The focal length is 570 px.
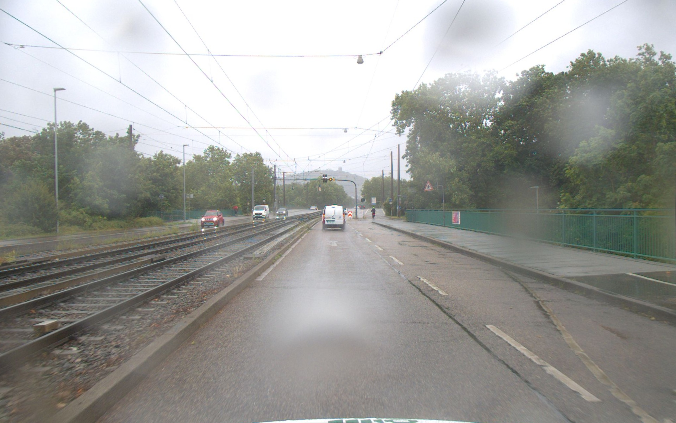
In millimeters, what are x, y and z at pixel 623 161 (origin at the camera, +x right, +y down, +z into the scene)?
(9886, -1553, 20071)

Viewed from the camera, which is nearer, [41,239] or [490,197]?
[41,239]

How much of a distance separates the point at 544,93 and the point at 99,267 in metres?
54.3

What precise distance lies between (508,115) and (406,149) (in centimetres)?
1258

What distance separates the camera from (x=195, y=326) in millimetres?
7060

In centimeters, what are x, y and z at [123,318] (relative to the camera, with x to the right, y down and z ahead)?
(-316, 151, 818)

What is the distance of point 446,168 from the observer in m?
54.3

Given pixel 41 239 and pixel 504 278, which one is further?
pixel 41 239

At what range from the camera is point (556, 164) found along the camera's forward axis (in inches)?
2381

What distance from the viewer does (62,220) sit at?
38.0 metres

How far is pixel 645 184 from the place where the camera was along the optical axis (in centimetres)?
1828

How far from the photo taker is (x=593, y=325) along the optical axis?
25.7ft

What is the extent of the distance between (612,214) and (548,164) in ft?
152

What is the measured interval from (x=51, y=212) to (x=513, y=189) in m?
46.6

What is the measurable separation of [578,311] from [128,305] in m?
7.06

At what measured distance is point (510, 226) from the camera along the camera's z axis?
26965mm

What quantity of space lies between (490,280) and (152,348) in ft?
28.7

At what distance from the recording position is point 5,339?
23.3ft

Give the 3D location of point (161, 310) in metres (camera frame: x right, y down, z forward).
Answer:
(-2.84, 1.52, 8.88)

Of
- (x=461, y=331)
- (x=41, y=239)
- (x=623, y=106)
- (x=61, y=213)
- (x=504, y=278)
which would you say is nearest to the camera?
(x=461, y=331)

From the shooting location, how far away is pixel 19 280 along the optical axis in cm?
1342

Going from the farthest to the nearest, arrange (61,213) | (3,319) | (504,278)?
(61,213) > (504,278) > (3,319)

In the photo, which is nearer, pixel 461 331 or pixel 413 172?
pixel 461 331
